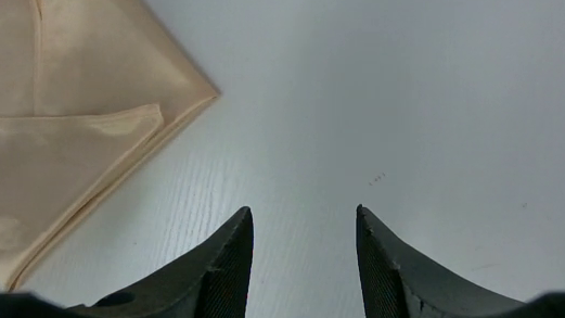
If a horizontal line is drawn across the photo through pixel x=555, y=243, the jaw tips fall above it.
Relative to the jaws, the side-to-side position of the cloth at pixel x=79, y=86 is 188 mm left.
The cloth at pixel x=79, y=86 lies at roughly 353 mm from the camera.
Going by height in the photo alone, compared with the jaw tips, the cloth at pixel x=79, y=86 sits higher.
